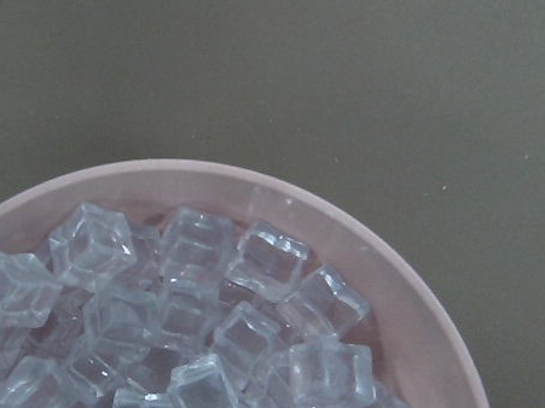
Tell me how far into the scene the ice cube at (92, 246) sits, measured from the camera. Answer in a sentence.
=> The distance from the camera to the ice cube at (92, 246) is 21.3 cm.
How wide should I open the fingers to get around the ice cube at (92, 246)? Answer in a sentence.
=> The ice cube at (92, 246) has a width of 3.4 cm.
